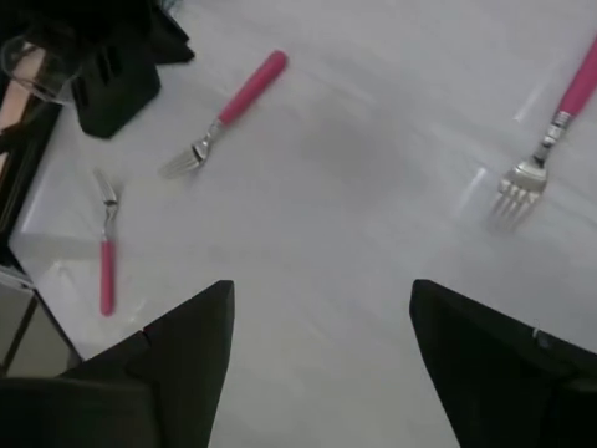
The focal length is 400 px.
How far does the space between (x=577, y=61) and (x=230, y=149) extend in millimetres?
314

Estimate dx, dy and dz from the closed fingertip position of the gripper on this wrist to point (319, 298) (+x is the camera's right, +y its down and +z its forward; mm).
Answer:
(13, 50, 269)

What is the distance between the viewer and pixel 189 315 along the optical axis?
80 millimetres

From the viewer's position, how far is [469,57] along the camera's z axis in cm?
32.8

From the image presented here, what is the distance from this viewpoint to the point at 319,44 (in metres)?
0.40

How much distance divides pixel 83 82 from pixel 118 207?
33.0 cm

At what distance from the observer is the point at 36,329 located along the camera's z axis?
7.136ft

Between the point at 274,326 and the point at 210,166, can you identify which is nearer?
the point at 274,326

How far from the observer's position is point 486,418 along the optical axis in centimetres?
7.5

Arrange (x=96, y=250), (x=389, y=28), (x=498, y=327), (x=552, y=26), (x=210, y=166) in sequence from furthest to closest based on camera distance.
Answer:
(x=96, y=250)
(x=210, y=166)
(x=389, y=28)
(x=552, y=26)
(x=498, y=327)

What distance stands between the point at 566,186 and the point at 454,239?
0.08 metres

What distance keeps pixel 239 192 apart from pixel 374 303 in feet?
0.60

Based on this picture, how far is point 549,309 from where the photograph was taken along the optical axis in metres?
0.29

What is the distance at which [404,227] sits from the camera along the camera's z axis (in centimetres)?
34.5

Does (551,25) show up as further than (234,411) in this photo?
No

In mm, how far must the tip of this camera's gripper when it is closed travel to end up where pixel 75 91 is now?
209

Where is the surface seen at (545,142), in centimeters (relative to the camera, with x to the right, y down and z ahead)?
(17.8, -5.9, 29.5)

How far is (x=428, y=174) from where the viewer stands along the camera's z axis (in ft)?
1.11

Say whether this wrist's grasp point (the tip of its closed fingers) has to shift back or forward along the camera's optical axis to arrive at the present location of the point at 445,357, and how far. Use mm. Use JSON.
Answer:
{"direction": "back", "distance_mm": 20}

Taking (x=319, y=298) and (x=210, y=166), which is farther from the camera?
(x=210, y=166)

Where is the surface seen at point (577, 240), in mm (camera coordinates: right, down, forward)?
(195, 12, 286)

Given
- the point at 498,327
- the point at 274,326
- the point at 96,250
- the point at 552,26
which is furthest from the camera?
the point at 96,250

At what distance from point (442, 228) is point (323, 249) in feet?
0.35

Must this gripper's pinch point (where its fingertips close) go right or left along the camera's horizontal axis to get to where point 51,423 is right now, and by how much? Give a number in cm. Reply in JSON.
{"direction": "left", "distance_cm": 2.8}

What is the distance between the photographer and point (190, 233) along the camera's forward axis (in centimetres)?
46.2

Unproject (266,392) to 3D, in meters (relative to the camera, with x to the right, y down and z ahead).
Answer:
(-0.032, 0.169, 0.400)

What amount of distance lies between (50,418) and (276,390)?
38.8cm
